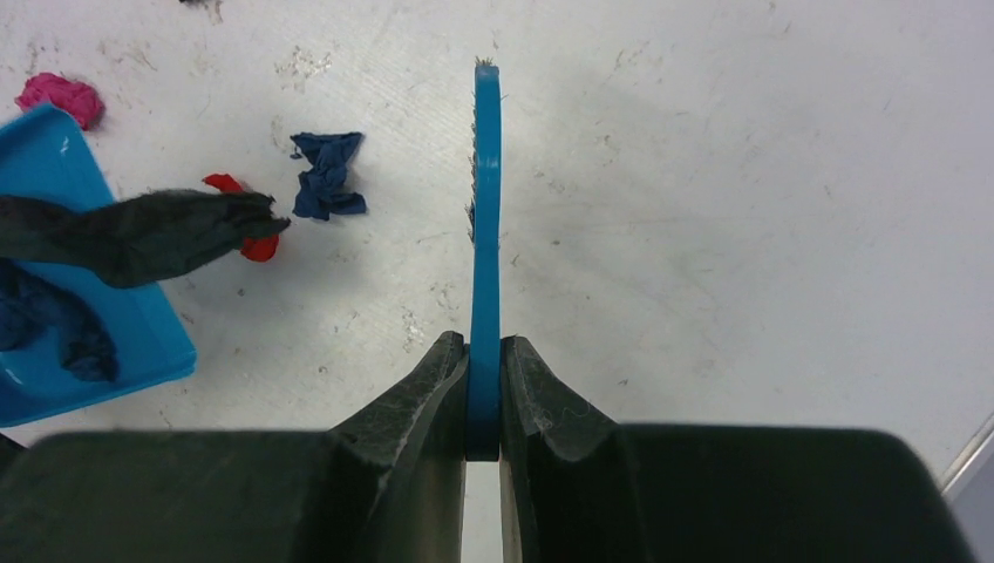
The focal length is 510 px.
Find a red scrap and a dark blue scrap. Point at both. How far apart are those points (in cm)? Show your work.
Red scrap: at (260, 251), depth ~ 33.5 cm
Dark blue scrap: at (322, 198), depth ~ 32.1 cm
Difference across the image ~ 5.6 cm
Depth difference = 33.5 - 32.1 = 1.4 cm
Distance = sqrt(difference across the image**2 + depth difference**2) = sqrt(5.6**2 + 1.4**2) = 5.8 cm
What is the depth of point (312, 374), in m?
0.36
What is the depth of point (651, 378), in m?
0.35
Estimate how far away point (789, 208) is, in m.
0.33
